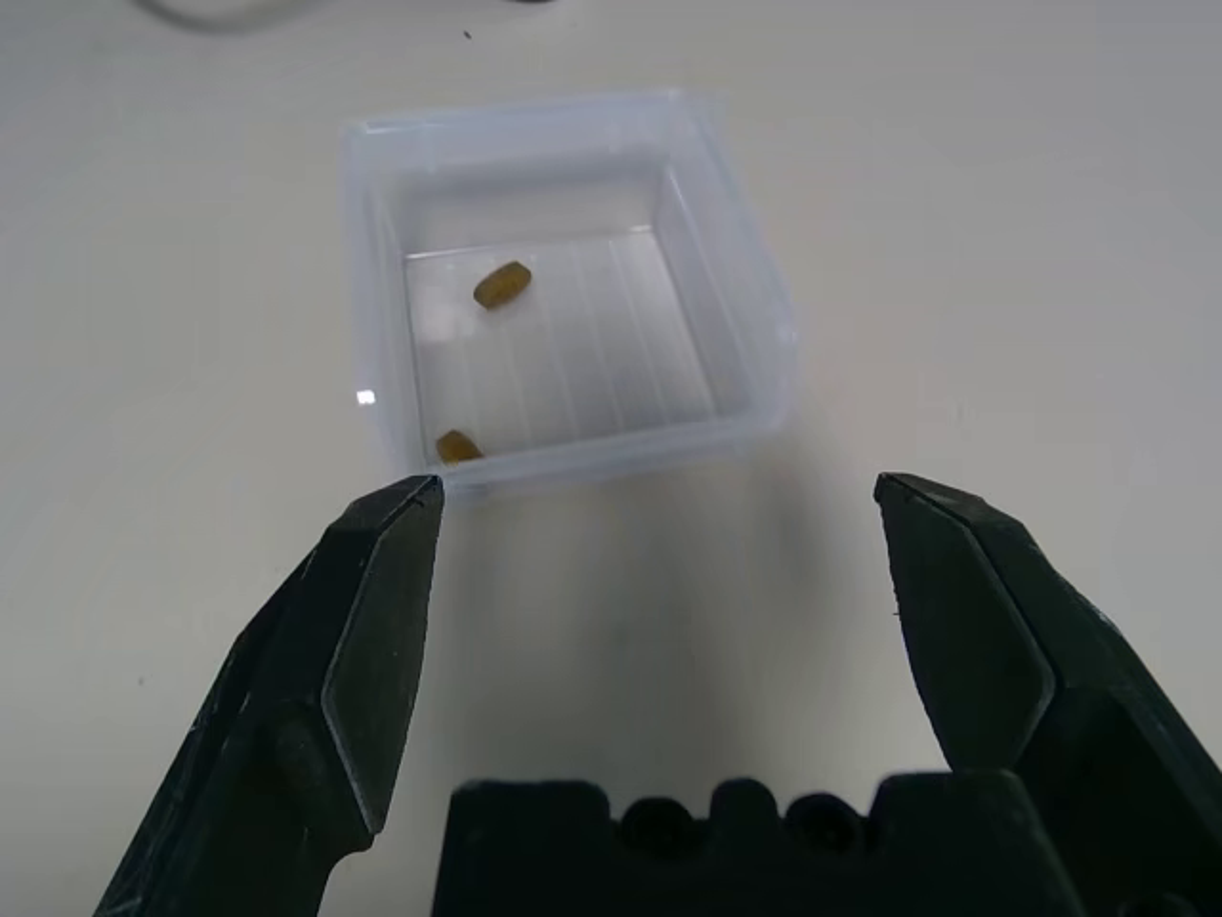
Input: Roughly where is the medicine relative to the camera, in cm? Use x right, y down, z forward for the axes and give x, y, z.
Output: -2.8, -4.8, 21.1
